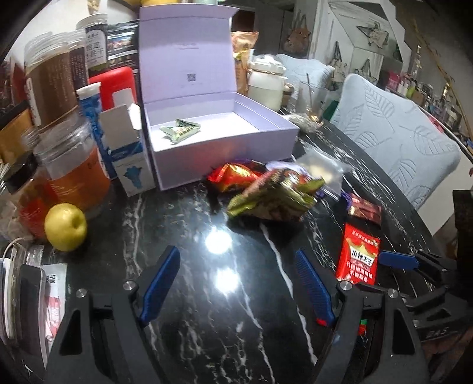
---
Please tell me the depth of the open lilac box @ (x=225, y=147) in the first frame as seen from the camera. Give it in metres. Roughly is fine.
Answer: Maybe 0.23 m.
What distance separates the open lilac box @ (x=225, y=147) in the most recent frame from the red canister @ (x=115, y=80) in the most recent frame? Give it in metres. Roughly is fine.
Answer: Roughly 0.21 m.
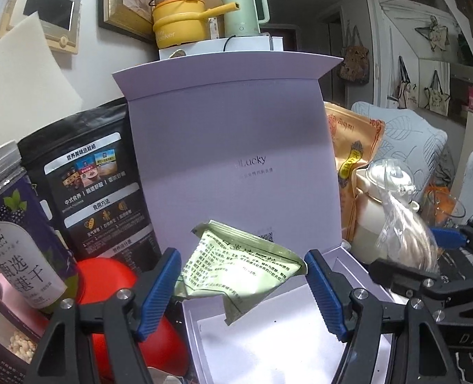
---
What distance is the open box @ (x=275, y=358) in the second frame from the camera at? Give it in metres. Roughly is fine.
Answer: 0.19 m from the camera.
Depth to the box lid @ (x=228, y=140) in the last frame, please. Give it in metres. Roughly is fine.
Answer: Roughly 0.21 m from the viewpoint.
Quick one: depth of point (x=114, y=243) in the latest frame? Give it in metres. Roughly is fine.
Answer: Close to 0.18 m.
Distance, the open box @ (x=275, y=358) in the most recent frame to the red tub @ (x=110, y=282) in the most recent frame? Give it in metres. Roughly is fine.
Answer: roughly 0.20 m
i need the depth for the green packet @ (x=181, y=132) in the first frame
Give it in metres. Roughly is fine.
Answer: About 0.30 m.
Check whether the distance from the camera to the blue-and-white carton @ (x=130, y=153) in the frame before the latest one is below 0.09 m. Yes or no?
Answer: no
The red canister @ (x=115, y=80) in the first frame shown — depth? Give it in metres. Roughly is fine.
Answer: About 0.18 m from the camera.
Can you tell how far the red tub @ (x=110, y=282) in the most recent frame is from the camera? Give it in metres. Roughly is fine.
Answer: It's 0.13 m away.
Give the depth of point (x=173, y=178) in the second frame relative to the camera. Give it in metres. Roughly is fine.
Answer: That's 0.20 m.
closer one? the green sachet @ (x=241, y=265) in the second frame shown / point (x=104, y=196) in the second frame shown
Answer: The nearer one is the green sachet @ (x=241, y=265) in the second frame shown.
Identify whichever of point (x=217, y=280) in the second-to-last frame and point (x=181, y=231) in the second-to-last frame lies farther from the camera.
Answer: Probably point (x=181, y=231) in the second-to-last frame.
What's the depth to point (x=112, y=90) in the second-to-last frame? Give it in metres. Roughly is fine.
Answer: That's 0.19 m.
